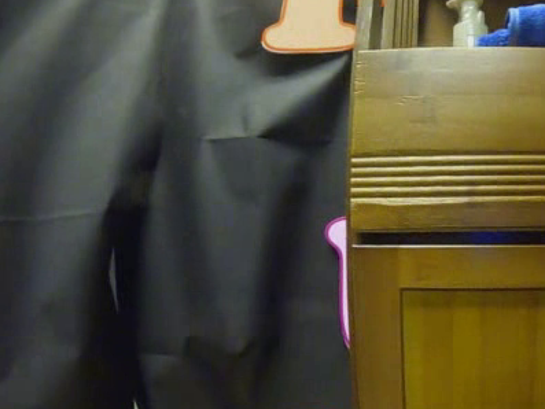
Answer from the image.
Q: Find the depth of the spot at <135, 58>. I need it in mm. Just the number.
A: 646
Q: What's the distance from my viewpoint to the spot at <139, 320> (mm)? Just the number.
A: 612
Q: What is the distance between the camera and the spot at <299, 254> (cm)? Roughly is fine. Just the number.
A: 64
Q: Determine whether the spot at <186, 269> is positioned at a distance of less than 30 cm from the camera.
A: No
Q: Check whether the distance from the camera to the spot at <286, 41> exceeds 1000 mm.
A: No
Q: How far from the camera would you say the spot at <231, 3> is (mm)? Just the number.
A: 738
